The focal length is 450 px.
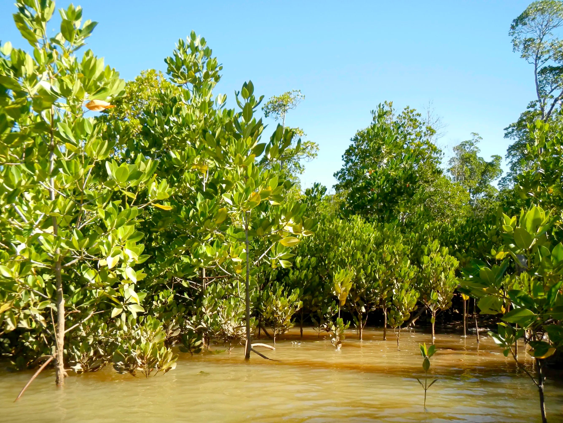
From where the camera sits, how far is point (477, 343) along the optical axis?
9689 mm

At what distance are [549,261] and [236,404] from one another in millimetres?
3359

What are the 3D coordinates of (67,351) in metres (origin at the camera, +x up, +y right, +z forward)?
(-1.84, -2.82, 5.84)

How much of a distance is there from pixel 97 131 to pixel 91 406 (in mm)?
3024

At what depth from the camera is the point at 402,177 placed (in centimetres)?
1380

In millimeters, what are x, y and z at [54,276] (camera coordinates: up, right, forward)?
(-882, -3065, 5999)

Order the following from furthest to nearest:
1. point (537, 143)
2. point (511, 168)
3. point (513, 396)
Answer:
point (511, 168)
point (537, 143)
point (513, 396)

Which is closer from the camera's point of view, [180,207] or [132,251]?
[132,251]

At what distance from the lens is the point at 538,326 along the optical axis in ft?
10.7

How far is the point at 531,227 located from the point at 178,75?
6357 millimetres

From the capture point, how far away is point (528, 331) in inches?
281

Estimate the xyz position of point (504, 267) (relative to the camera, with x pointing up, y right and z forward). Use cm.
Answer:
(-37, 147, 297)

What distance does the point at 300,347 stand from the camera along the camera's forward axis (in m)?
8.65

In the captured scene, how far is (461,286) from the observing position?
3.53 metres

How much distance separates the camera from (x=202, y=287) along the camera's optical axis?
785 cm

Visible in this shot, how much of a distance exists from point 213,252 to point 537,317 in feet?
13.6

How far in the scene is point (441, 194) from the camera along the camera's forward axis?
18.7 meters

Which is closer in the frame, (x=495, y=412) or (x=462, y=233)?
(x=495, y=412)

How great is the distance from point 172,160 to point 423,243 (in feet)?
24.1

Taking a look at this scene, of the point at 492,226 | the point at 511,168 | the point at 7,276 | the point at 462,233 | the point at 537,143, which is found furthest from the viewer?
the point at 511,168

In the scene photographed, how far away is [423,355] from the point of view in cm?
447

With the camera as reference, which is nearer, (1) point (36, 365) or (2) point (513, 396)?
(2) point (513, 396)

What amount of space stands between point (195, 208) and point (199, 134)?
5.69 feet
